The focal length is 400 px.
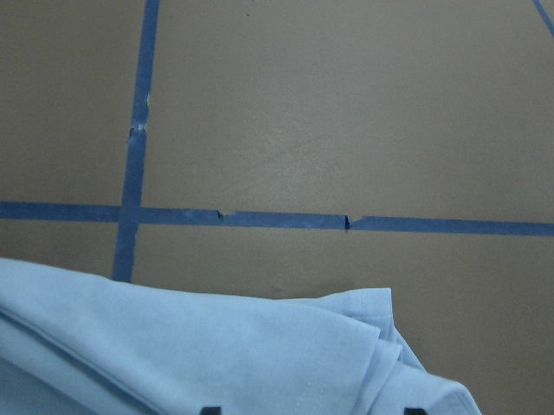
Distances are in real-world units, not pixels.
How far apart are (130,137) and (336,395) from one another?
7.20 inches

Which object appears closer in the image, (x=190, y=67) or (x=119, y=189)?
(x=119, y=189)

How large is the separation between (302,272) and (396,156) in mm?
117

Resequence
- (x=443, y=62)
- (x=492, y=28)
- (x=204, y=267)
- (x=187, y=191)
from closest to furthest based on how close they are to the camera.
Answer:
(x=204, y=267), (x=187, y=191), (x=443, y=62), (x=492, y=28)

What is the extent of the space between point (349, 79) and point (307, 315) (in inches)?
7.70

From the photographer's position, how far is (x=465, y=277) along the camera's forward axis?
24.4cm

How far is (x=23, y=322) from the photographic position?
16.7 centimetres

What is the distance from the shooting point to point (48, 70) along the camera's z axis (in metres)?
0.253

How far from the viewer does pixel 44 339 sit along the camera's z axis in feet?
0.549

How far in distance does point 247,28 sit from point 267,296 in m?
0.216

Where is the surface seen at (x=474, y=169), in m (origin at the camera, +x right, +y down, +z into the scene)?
(0.144, -0.027, 0.293)

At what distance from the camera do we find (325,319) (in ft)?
0.640

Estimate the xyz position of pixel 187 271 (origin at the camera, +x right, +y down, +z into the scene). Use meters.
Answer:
(-0.047, 0.034, 0.208)

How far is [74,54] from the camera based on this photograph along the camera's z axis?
264mm

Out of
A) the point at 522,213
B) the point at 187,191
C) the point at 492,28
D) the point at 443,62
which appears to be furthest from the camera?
the point at 492,28

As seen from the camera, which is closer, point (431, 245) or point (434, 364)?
point (434, 364)

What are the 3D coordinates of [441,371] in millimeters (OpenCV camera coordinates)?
(86, 87, 211)

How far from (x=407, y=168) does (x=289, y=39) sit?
140 millimetres

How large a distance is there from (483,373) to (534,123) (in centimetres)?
22.6

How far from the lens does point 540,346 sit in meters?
0.232

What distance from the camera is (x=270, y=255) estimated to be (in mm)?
222

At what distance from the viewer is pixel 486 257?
25.5 cm

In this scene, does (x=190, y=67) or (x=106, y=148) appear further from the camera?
(x=190, y=67)
